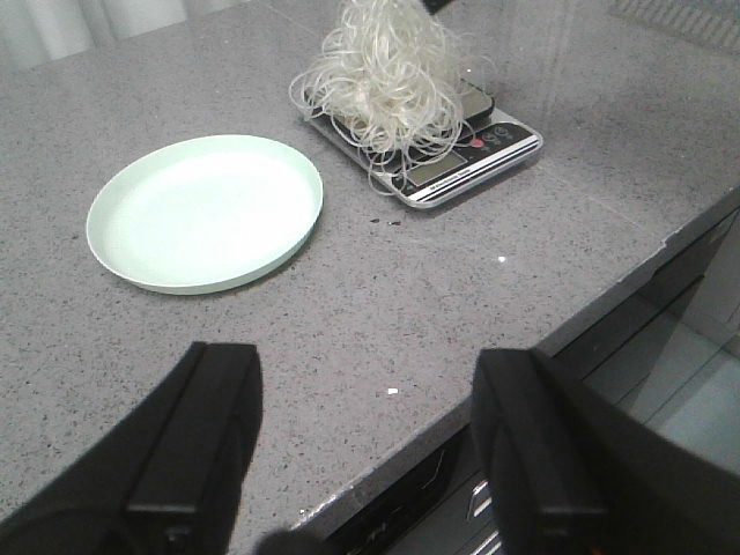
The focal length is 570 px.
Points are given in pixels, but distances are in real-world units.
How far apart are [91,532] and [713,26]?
0.815 metres

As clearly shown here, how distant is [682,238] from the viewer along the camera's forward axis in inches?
17.81

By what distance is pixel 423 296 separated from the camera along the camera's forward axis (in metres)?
0.399

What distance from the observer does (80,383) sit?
36.1 cm

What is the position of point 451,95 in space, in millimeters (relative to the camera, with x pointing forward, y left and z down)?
(490, -69, -135)

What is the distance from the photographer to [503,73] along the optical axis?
62.2cm

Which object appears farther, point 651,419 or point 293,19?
point 651,419

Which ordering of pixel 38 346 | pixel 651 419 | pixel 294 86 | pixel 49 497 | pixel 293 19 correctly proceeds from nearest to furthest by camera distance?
pixel 49 497
pixel 38 346
pixel 294 86
pixel 293 19
pixel 651 419

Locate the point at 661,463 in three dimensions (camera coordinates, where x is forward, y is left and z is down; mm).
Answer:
(74, -37, 27)

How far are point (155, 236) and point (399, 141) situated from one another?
21.0cm

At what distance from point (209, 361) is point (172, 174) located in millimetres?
433

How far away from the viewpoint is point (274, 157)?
50.2cm

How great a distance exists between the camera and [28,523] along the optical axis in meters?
0.067

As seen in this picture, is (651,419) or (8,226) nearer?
(8,226)

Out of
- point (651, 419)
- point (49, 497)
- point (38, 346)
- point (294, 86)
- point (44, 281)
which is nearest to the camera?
point (49, 497)

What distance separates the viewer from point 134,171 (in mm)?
487

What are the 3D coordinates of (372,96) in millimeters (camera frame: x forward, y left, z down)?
(462, -2, -126)

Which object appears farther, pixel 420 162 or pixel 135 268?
pixel 420 162

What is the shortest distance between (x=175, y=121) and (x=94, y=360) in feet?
0.947

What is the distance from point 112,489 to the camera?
73 mm

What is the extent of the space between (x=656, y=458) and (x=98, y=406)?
1.143 feet

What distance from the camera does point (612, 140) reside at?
52.4 centimetres

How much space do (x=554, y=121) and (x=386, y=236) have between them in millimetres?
226
